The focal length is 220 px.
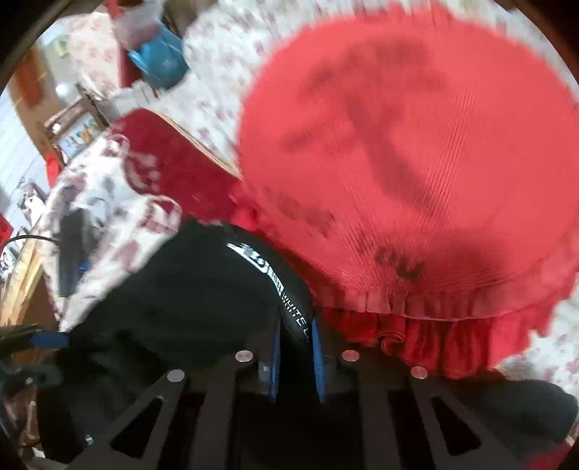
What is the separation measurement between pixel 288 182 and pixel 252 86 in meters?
0.144

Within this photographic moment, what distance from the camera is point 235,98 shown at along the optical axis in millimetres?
324

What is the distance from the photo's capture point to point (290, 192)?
6.07 inches

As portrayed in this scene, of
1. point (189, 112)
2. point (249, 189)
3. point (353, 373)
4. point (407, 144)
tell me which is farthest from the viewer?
point (189, 112)

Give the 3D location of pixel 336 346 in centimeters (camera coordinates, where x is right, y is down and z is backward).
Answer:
(1.8, 3.7, -8.4)

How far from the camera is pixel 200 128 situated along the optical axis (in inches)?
14.65

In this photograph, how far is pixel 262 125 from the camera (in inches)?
6.60

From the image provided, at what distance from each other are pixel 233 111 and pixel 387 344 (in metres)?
0.412

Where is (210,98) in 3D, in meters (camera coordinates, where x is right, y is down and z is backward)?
(-0.180, -0.354, -0.384)

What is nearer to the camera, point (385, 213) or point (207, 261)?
point (385, 213)

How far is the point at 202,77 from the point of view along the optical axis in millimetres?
411

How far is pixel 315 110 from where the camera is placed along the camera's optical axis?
12.9cm

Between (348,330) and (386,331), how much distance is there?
1.04 inches

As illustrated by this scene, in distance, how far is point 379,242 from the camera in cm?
12.3

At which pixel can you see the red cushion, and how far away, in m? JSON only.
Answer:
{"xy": [415, 163], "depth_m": 0.099}

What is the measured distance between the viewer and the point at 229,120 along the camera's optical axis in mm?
340

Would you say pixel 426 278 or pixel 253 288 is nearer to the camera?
pixel 426 278

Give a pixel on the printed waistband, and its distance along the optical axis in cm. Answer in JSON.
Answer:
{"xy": [286, 289], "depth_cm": 12.5}

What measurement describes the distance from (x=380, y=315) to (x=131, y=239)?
32.2 centimetres
